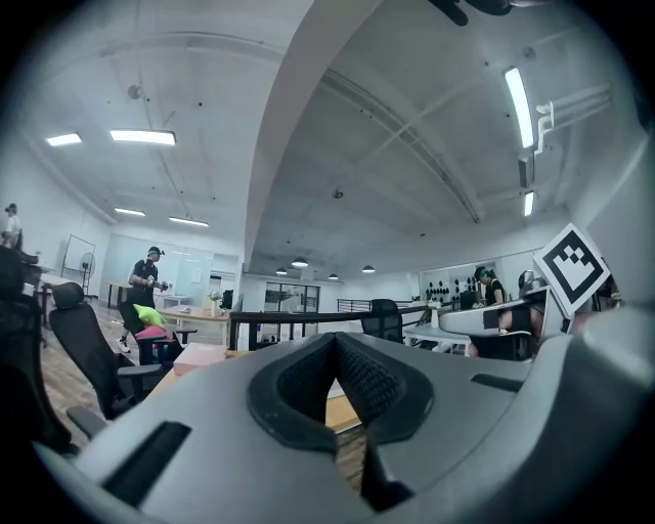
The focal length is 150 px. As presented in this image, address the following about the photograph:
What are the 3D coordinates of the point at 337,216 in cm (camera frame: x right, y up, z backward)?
(20.9, 131.2, -466.2)

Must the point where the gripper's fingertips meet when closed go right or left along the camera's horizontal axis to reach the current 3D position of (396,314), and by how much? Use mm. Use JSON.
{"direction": "right", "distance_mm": 706}

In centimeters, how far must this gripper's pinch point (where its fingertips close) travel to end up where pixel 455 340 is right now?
177.6

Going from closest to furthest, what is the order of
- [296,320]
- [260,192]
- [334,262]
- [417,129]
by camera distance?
[296,320] → [260,192] → [417,129] → [334,262]

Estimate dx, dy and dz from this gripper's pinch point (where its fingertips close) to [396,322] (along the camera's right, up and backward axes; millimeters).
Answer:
(695, -629, -1396)

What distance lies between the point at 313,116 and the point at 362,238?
16.118 feet

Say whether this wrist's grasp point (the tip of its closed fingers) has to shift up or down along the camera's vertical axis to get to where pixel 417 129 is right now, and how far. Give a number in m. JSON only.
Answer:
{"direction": "up", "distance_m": 1.949}

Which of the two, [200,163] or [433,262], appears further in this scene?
[433,262]

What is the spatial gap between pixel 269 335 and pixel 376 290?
5894mm

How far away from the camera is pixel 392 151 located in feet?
7.549

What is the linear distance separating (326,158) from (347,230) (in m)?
3.203

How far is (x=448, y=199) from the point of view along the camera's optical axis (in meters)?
3.336

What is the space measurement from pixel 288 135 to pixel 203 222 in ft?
13.631

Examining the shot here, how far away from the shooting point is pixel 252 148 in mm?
2343

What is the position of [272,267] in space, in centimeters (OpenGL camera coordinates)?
(-273.1, -41.2, -706.0)

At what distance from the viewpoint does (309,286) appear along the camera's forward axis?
7.202 m

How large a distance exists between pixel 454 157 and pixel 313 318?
11.122ft

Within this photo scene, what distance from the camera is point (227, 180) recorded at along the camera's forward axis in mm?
3105

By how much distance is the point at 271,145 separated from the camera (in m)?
0.925

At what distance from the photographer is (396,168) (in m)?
2.678

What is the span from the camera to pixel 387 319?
1.494 m

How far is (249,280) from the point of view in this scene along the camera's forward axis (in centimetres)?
655.6

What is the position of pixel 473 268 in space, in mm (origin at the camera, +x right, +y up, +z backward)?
(6007, -410, -5141)

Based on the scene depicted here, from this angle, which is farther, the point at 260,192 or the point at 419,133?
the point at 419,133

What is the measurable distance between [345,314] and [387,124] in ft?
8.140

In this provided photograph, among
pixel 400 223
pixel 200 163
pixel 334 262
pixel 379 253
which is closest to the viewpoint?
pixel 200 163

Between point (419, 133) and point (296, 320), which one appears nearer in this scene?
point (296, 320)
